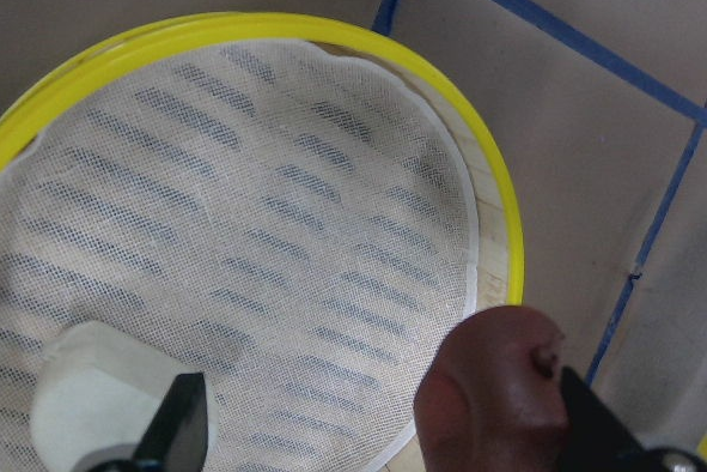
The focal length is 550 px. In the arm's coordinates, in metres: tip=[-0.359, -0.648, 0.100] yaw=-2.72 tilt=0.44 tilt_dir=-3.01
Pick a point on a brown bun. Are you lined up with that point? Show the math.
Brown bun: at (492, 388)
Spot straight below the gripper: (279, 284)
Offset right in the image ≈ 0.021 m
Offset up in the image ≈ 0.009 m, ignoring height (the point only appears below the landing spot because of the viewpoint)
Image right, in the arm's axes = (cos(yaw), sin(yaw)) = (cos(-2.72), sin(-2.72)) = (-0.912, -0.409)
Image up, in the arm's axes = (-sin(yaw), cos(yaw)) = (0.409, -0.912)
Move = offset right * image right + offset up * image up = 0.021 * (-0.912, -0.409) + 0.009 * (0.409, -0.912) = (-0.015, -0.017) m
Goal = tip + move = (-0.359, -0.648) + (-0.015, -0.017) = (-0.374, -0.665) m
Length of the move = sqrt((-0.015)^2 + (-0.017)^2) = 0.023 m
Lined up (within 0.02 m)? 0.023 >= 0.02, so no
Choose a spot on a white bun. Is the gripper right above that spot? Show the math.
White bun: at (98, 400)
Spot straight below the gripper: (279, 284)
Offset right in the image ≈ -0.074 m
Offset up in the image ≈ -0.030 m
Image right, in the arm's axes = (cos(yaw), sin(yaw)) = (cos(-2.72), sin(-2.72)) = (-0.912, -0.409)
Image up, in the arm's axes = (-sin(yaw), cos(yaw)) = (0.409, -0.912)
Move = offset right * image right + offset up * image up = -0.074 * (-0.912, -0.409) + (-0.030) * (0.409, -0.912) = (0.055, 0.058) m
Goal = tip + move = (-0.359, -0.648) + (0.055, 0.058) = (-0.304, -0.590) m
Length of the move = sqrt(0.055^2 + 0.058^2) = 0.080 m
Lined up (within 0.02 m)? 0.080 >= 0.02, so no
